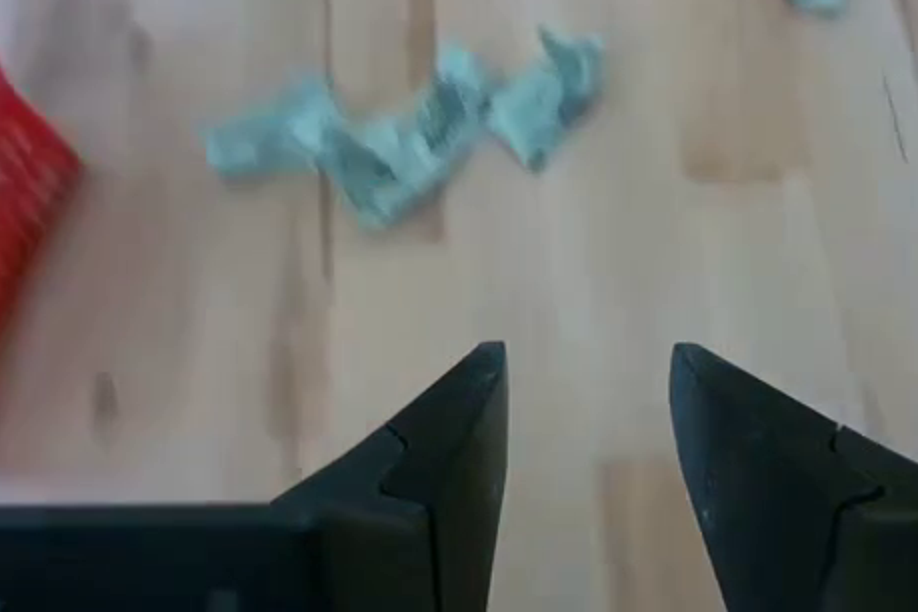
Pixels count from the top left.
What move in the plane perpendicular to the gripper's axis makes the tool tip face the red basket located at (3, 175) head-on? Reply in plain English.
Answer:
7.5 inches to the left and 0.3 inches up, then it's aligned.
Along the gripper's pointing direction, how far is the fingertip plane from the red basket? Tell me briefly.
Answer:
4.6 inches ahead.
